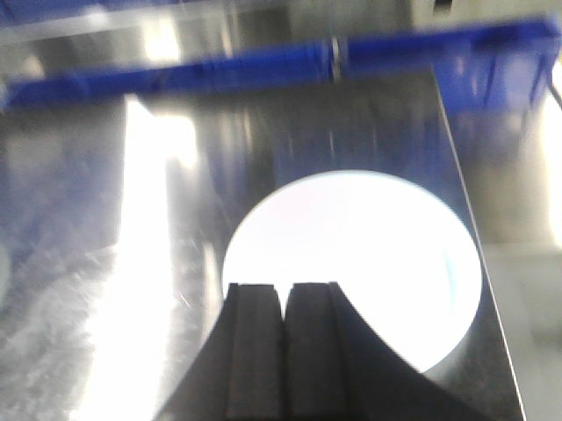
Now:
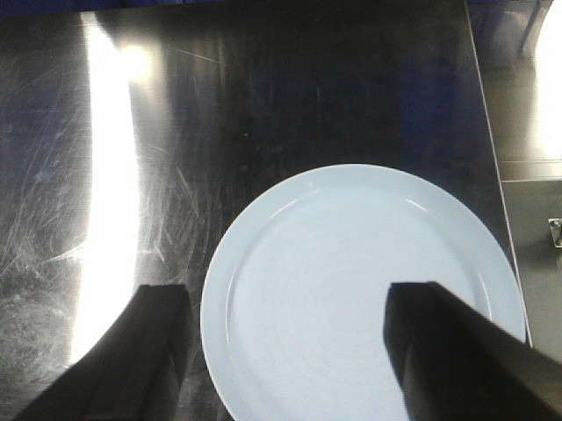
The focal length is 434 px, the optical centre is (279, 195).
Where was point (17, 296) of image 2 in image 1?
[75, 274]
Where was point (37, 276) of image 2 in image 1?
[94, 262]
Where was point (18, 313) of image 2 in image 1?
[76, 286]
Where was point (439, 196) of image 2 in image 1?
[412, 191]
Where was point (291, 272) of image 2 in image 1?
[296, 251]
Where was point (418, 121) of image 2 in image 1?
[399, 149]
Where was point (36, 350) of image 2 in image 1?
[88, 312]
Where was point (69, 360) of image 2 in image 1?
[114, 319]
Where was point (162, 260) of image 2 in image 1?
[194, 248]
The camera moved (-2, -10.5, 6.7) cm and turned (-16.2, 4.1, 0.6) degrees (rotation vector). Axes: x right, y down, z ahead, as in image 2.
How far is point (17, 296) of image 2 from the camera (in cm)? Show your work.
In image 1: (75, 274)
Lens distortion: small
Without the rotation = (75, 274) rotated by (16.2, -4.1, -0.6) degrees = (39, 153)
Disparity in y = 153 - 296 = -143 px
Pixels from centre = 153 - 195 = -42 px
Depth = (focal length * move down - pixels from centre * move ahead) / disparity = (434 * (-10.5) - (-42) * 6.7) / (-143) = (-4557 - (-281.4)) / (-143) = -4275.6 / (-143) = 29.9 cm
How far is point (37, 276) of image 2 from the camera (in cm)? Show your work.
In image 1: (94, 262)
Lens distortion: small
Without the rotation = (94, 262) rotated by (16.2, -4.1, -0.6) degrees = (57, 141)
Disparity in y = 141 - 276 = -135 px
Pixels from centre = 141 - 195 = -54 px
Depth = (focal length * move down - pixels from centre * move ahead) / disparity = (434 * (-10.5) - (-54) * 6.7) / (-135) = (-4557 - (-361.8)) / (-135) = -4195.2 / (-135) = 31.1 cm
